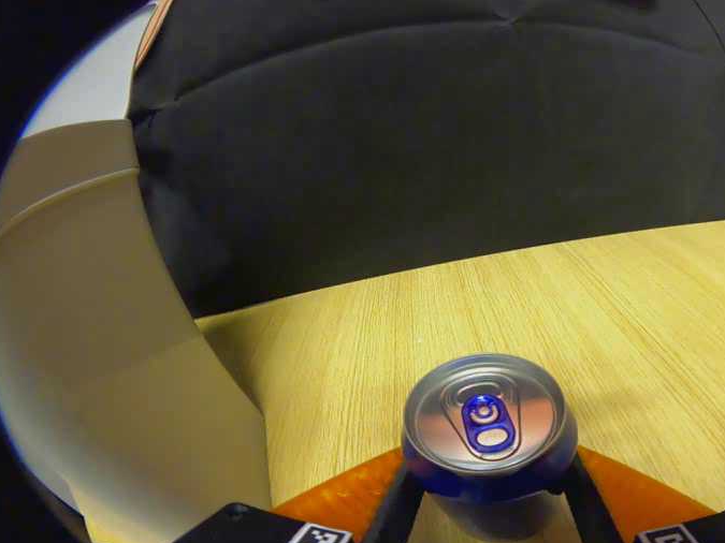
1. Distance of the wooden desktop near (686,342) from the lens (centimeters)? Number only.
19.3
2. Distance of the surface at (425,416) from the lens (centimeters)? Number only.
10.4
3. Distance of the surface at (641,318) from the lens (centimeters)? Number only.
24.2
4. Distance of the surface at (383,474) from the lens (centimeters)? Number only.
11.2
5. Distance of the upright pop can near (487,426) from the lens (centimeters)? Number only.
9.3
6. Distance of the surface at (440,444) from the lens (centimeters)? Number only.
9.4
